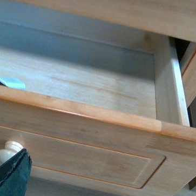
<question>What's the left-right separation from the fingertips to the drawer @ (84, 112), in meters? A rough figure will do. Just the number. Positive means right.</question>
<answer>-0.02</answer>
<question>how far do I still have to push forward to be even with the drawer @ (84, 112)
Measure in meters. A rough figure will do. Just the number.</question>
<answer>0.08</answer>
